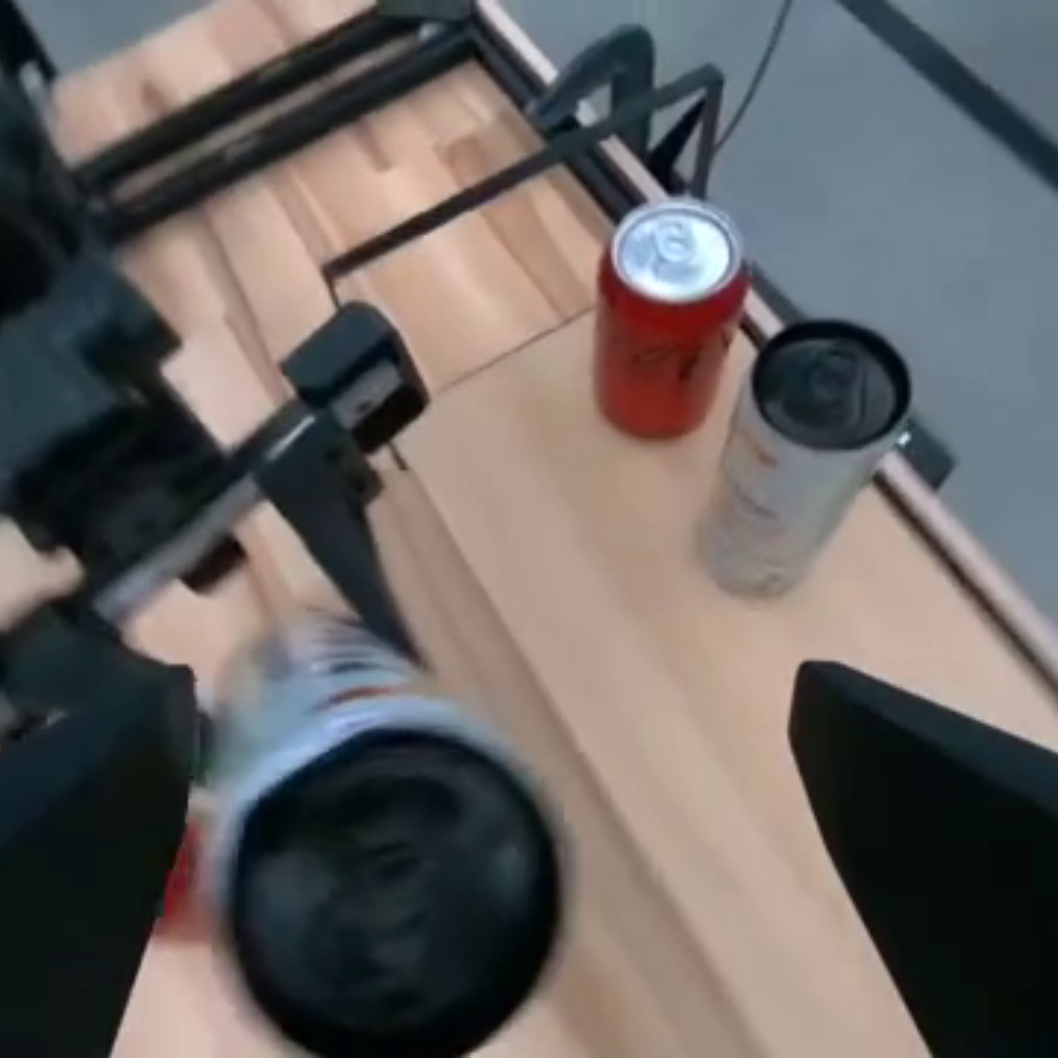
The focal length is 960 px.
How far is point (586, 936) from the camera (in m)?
0.46
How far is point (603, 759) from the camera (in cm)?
45.2
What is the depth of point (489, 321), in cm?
61.0
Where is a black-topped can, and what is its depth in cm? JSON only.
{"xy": [380, 880], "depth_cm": 14.1}
